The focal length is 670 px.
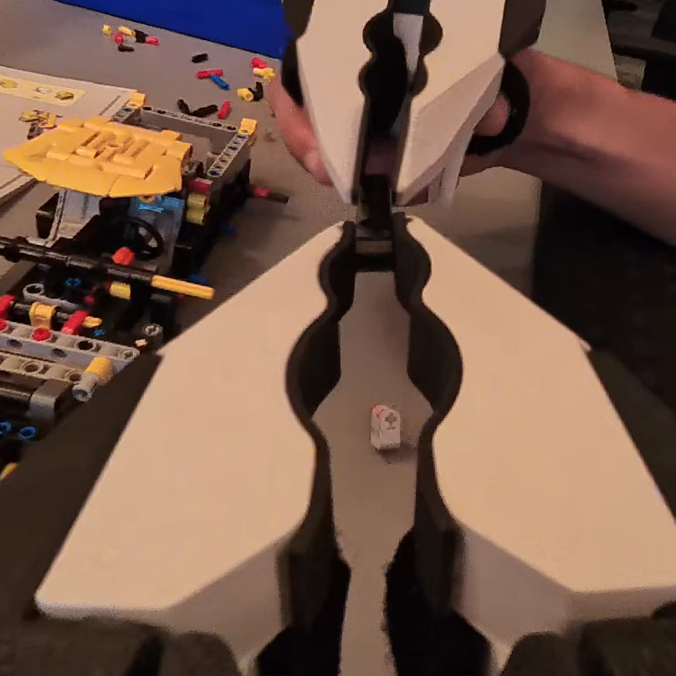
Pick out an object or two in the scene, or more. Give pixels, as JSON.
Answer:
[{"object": "beam", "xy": [372, 211]}]

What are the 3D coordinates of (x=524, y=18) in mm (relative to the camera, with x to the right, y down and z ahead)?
(62, -106, 210)

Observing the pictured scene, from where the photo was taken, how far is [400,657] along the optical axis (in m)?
0.208

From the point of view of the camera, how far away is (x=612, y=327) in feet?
1.044

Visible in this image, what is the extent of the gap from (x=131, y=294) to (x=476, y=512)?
8.71 inches

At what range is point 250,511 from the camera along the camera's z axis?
7.5 centimetres

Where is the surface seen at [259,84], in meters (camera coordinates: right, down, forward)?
(-0.059, -0.203, 0.527)

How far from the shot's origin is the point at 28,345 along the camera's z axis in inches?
9.91

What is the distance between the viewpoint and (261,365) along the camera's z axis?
0.308 ft

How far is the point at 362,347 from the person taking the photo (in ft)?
1.024

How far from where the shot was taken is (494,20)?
20.9 cm

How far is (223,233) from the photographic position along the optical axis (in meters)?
0.365
